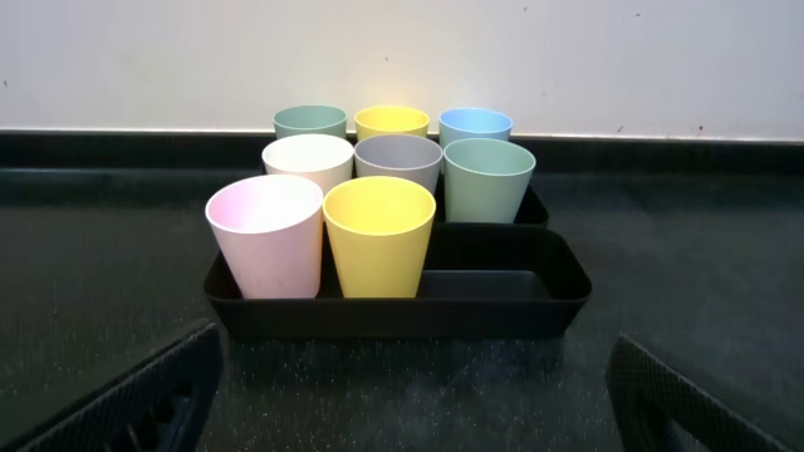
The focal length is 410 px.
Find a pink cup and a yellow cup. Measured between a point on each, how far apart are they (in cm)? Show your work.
Pink cup: at (264, 209), depth ≈ 29.1 cm
Yellow cup: at (381, 206), depth ≈ 30.0 cm
Offset in the image plane ≈ 8.3 cm
Depth offset = 30.0 - 29.1 = 0.9 cm
Total distance = sqrt(offset in the image plane^2 + depth offset^2) = sqrt(8.3^2 + 0.9^2) = 8.3 cm
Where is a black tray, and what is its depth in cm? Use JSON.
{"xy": [506, 286], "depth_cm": 33.4}
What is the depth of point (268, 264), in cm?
25.3
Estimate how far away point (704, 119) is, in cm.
48.7
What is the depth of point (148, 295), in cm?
32.0
